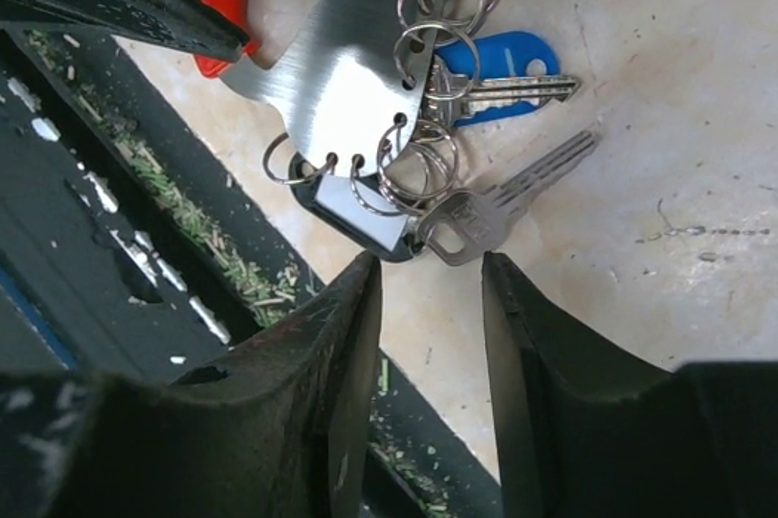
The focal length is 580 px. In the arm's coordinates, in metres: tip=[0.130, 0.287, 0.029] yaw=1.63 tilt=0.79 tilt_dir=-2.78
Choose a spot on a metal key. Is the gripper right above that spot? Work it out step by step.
Metal key: at (481, 218)
Spot straight below the gripper: (455, 243)
Error right in the image ≈ 0.008 m
Error up in the image ≈ 0.009 m
Image right, in the arm's axes = (cos(yaw), sin(yaw)) = (cos(1.63), sin(1.63)) = (-0.059, 0.998)
Image up, in the arm's axes = (-sin(yaw), cos(yaw)) = (-0.998, -0.059)
Move = error right × image right + error up × image up = 0.008 × (-0.059, 0.998) + 0.009 × (-0.998, -0.059) = (-0.009, 0.007) m
New position = tip + move = (0.130, 0.287) + (-0.009, 0.007) = (0.121, 0.294) m
Distance to move = √((-0.009)² + 0.007²) = 0.011 m
Lined up (within 0.02 m)? 0.011 < 0.02, so yes
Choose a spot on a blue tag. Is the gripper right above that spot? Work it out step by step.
Blue tag: at (506, 52)
Spot straight below the gripper: (455, 243)
Error right in the image ≈ 0.014 m
Error up in the image ≈ 0.053 m
Image right, in the arm's axes = (cos(yaw), sin(yaw)) = (cos(1.63), sin(1.63)) = (-0.059, 0.998)
Image up, in the arm's axes = (-sin(yaw), cos(yaw)) = (-0.998, -0.059)
Move = error right × image right + error up × image up = 0.014 × (-0.059, 0.998) + 0.053 × (-0.998, -0.059) = (-0.054, 0.011) m
New position = tip + move = (0.130, 0.287) + (-0.054, 0.011) = (0.076, 0.298) m
Distance to move = √((-0.054)² + 0.011²) = 0.055 m
Lined up (within 0.02 m)? 0.055 ≥ 0.02, so no
